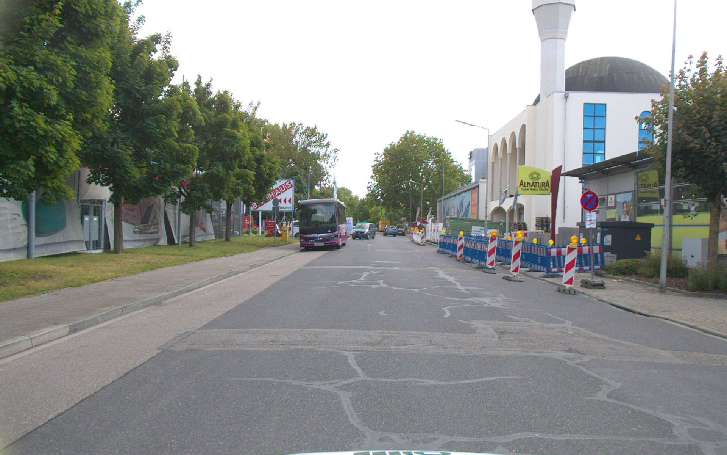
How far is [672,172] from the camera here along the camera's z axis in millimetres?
18253

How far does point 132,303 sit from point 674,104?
15351 mm

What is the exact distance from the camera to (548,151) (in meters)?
49.0

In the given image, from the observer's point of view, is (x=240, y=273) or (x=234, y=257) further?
(x=234, y=257)

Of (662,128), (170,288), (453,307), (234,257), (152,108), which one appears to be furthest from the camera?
(234,257)

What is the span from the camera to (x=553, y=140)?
4784 cm

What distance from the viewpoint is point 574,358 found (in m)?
7.56

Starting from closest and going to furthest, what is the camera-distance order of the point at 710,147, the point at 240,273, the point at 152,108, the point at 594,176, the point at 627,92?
1. the point at 710,147
2. the point at 240,273
3. the point at 152,108
4. the point at 594,176
5. the point at 627,92

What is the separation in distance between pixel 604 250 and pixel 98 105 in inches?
685

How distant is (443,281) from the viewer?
17185 mm

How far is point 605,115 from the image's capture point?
47876 mm

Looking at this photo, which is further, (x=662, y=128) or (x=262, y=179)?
(x=262, y=179)

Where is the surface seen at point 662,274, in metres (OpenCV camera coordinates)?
(9.82, 1.60, 20.45)

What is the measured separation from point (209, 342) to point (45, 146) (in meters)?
7.22

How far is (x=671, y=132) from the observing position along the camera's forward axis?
55.2 ft

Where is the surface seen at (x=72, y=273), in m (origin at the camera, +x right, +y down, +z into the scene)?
(-7.84, 1.25, 16.17)

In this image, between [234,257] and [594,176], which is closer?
[234,257]

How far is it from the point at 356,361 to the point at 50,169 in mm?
10231

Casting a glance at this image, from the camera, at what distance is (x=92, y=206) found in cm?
2612

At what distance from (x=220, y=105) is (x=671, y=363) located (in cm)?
2822

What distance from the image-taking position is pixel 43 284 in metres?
13.5

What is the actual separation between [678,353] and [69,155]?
41.1 feet

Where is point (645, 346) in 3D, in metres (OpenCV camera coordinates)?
(3.91, 1.66, 8.66)
